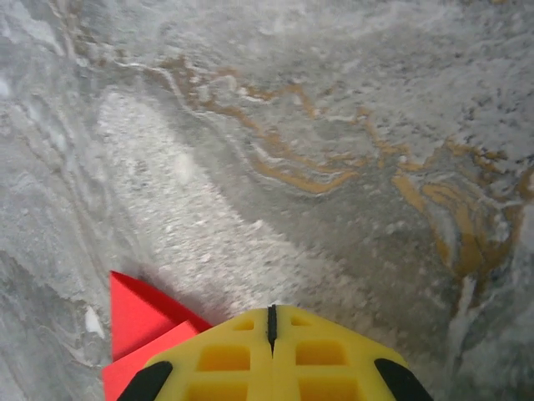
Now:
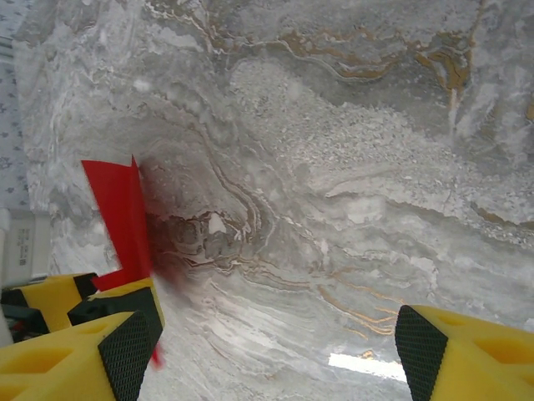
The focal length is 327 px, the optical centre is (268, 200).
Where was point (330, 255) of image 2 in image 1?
out of view
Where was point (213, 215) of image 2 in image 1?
[88, 308]
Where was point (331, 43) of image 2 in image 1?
[239, 100]
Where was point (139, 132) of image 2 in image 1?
[5, 154]
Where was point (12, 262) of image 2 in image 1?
out of view
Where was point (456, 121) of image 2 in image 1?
[465, 346]
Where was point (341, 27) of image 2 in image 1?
[258, 73]
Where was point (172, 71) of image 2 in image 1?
[31, 76]
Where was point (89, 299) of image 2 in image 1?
moved
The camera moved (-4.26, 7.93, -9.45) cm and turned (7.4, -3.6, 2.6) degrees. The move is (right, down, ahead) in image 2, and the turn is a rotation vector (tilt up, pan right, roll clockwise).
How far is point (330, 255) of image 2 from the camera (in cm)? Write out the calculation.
In image 1: out of view, so can't triangulate
Estimated depth ≈ 21.0 cm
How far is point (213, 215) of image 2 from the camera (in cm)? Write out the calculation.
In image 1: (88, 308)
Lens distortion: small
Corrected for the turn = (88, 308) rotated by (-7.4, 3.6, -2.6) degrees = (111, 361)
Disparity in y = 361 − 215 = 146 px
Pixels from centre = 361 − 200 = 161 px
Depth = (focal length × move down − pixels from centre × move ahead) / disparity = (327 × 7.93 − 161 × (-9.45)) / 146 = (2593.11 − (-1521.45)) / 146 = 4114.56 / 146 = 28.2 cm
